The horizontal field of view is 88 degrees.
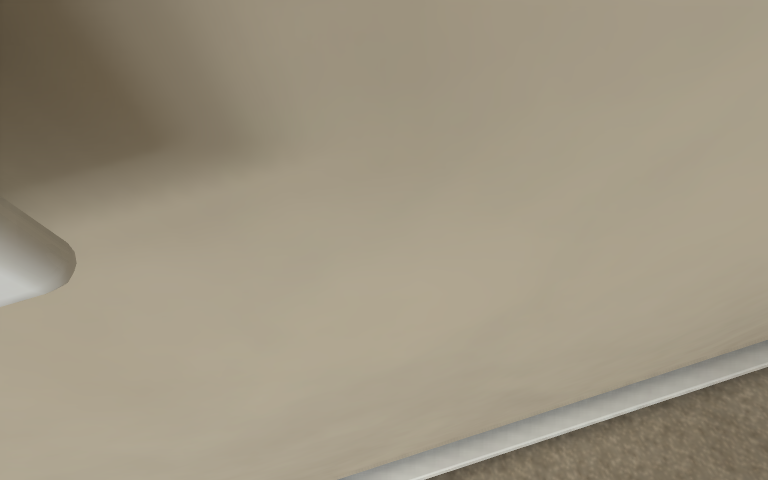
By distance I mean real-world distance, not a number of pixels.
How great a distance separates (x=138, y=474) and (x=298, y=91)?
0.431 m

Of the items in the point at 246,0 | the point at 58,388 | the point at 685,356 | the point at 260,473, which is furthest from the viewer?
the point at 685,356

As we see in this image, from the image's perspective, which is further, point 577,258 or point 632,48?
point 577,258

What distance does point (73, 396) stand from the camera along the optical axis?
21.4 cm

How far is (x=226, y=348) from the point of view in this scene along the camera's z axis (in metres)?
0.216

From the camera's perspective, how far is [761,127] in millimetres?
182

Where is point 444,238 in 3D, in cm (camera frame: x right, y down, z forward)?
(2.8, -0.1, 18.6)

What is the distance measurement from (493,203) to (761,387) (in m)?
1.167

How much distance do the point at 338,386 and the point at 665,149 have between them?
270mm

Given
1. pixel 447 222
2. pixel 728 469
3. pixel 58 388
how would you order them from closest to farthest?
pixel 447 222 < pixel 58 388 < pixel 728 469

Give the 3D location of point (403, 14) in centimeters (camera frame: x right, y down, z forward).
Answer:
(0.5, -5.5, 9.8)

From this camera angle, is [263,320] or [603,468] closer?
[263,320]

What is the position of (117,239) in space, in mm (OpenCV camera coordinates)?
(-88, 0, 132)

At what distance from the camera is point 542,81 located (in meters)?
0.126

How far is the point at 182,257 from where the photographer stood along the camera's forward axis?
0.484ft

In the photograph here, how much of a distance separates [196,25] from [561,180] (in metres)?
0.147

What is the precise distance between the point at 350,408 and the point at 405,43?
0.362 meters

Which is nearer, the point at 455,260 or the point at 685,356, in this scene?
the point at 455,260

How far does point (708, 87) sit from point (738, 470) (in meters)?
1.080

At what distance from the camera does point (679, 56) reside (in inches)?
5.24

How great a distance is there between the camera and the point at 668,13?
11.8 centimetres

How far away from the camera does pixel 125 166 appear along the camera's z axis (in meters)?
0.111

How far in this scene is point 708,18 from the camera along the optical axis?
124 mm
